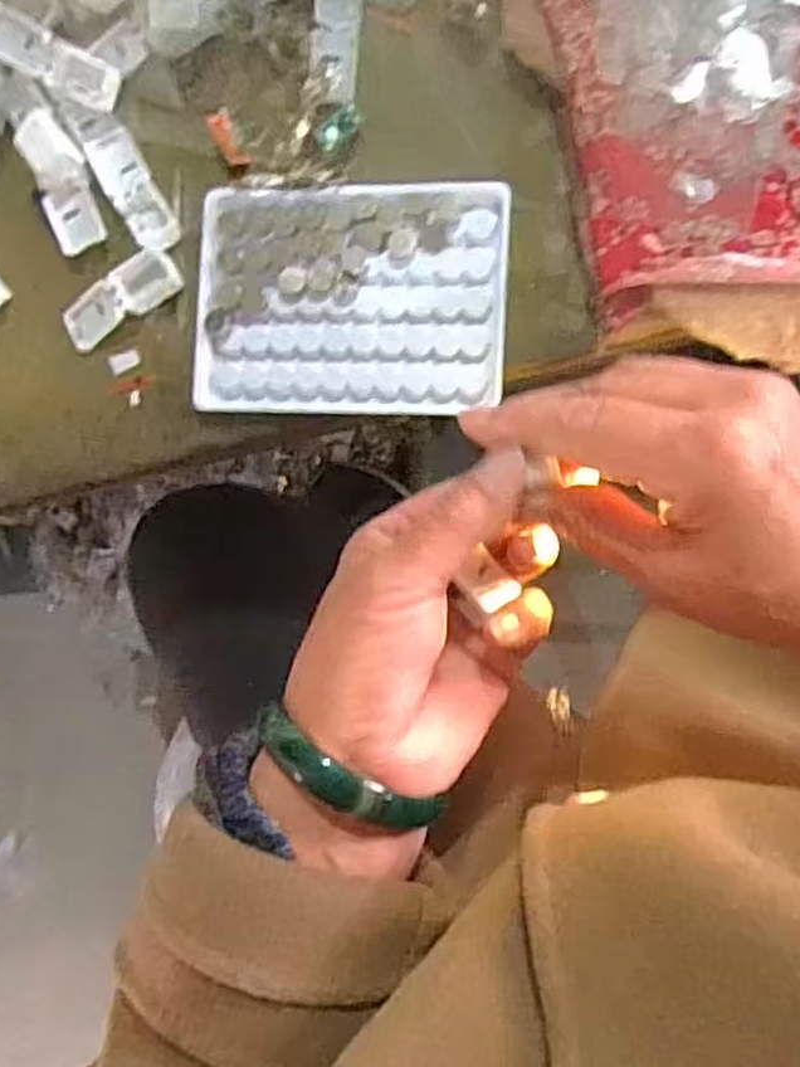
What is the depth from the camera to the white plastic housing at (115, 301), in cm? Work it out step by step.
Edges: (66, 333), (174, 262)
Actual span parallel to the image plane ~ 5.5 cm
Span in pixels = sqrt((174 - 66)**2 + (333 - 262)**2) = 129 px
Focal length ~ 850 px
Distance from the camera = focal length * actual span / span in pixels = 850 * 5.5 / 129 = 36.2 cm
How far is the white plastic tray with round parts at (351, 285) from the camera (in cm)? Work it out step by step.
Edges: (197, 302), (508, 302)
Actual span parallel to the image plane ~ 12.7 cm
Span in pixels = 508 - 197 = 311 px
Distance from the camera = focal length * actual span / span in pixels = 850 * 12.7 / 311 = 34.7 cm
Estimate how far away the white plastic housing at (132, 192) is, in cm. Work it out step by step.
Edges: (95, 119), (169, 249)
Actual span parallel to the image plane ~ 6.3 cm
Span in pixels = sqrt((169 - 95)**2 + (249 - 119)**2) = 150 px
Distance from the camera = focal length * actual span / span in pixels = 850 * 6.3 / 150 = 35.7 cm
